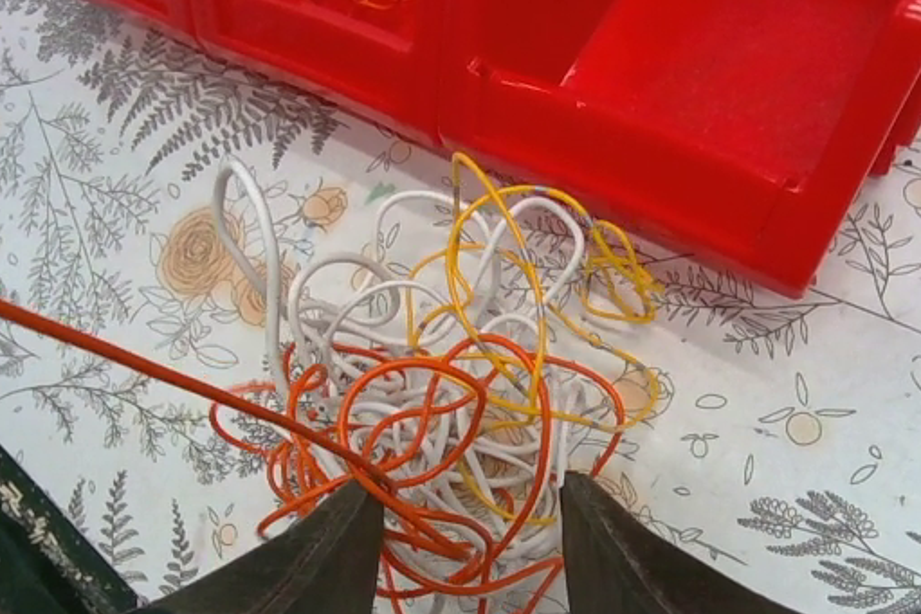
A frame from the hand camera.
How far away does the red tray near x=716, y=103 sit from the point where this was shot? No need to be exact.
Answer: 23 cm
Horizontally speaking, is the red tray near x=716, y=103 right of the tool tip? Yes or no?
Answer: Yes
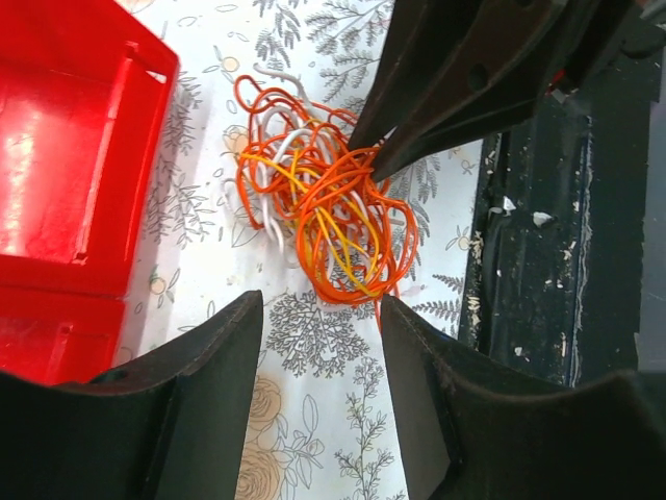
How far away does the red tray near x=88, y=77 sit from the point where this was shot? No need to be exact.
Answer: 21 cm
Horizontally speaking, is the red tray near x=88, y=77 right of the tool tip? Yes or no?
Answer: No
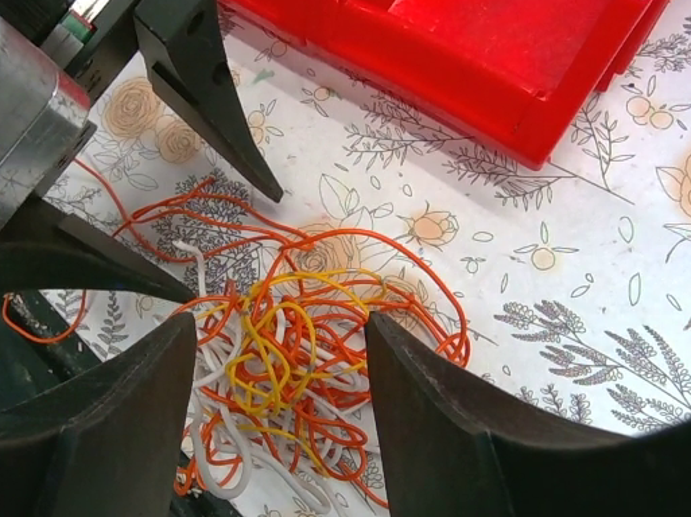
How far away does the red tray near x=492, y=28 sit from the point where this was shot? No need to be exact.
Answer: 25 cm
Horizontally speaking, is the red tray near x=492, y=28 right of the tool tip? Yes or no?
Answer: Yes
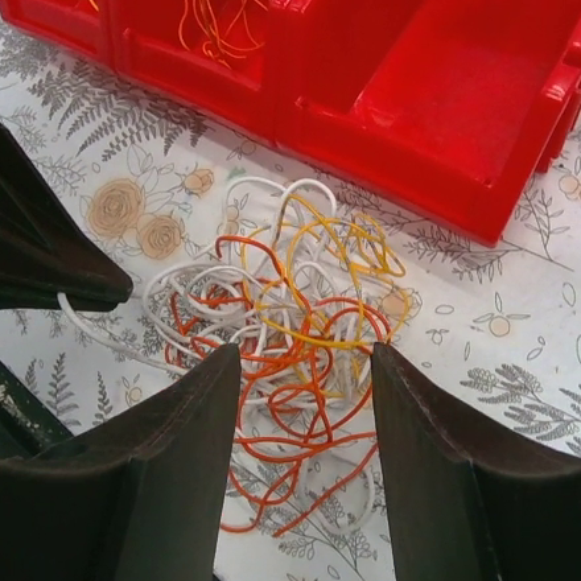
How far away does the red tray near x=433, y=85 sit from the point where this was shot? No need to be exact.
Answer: 28 cm
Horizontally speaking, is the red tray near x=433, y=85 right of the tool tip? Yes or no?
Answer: Yes
